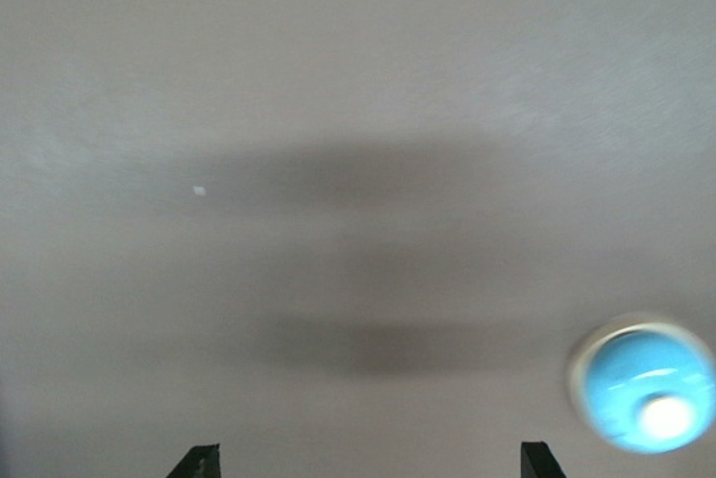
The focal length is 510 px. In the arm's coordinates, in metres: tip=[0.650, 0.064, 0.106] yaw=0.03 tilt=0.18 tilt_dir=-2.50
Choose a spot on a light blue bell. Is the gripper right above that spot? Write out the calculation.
Light blue bell: at (646, 382)
Going straight down, the gripper lands at: (412, 334)
Error right in the image: about 0.109 m
Error up in the image: about -0.006 m
Image right, in the arm's axes = (cos(yaw), sin(yaw)) = (cos(0.03), sin(0.03)) = (1.000, 0.030)
Image up, in the arm's axes = (-sin(yaw), cos(yaw)) = (-0.030, 1.000)
Move = error right * image right + error up * image up = 0.109 * (1.000, 0.030) + (-0.006) * (-0.030, 1.000) = (0.109, -0.003) m
New position = tip + move = (0.650, 0.064) + (0.109, -0.003) = (0.759, 0.061) m
Distance to move = sqrt(0.109^2 + (-0.003)^2) = 0.109 m
Lined up (within 0.02 m)? 0.109 >= 0.02, so no
